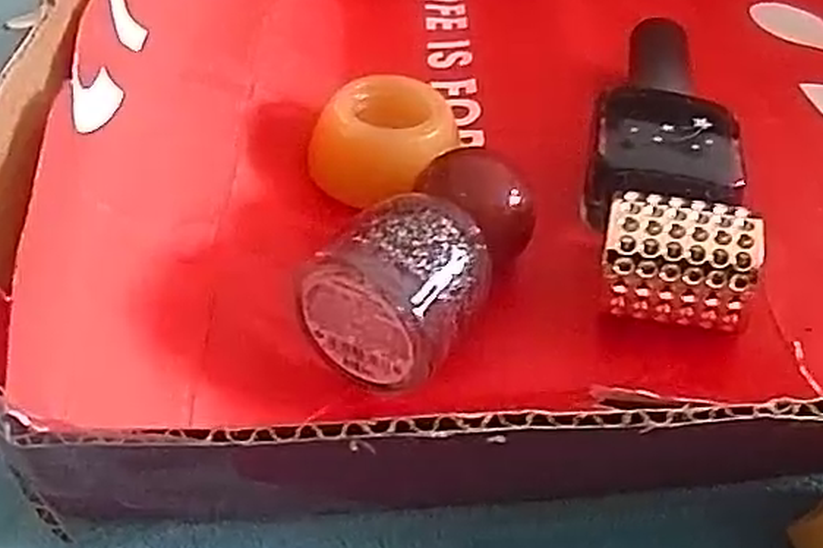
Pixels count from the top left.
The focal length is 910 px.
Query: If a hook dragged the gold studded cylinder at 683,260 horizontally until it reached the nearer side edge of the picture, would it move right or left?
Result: Right.
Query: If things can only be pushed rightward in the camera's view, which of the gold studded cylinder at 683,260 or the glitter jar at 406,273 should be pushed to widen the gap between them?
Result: The gold studded cylinder.
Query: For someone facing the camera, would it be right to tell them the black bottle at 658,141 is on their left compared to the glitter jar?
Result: Yes.
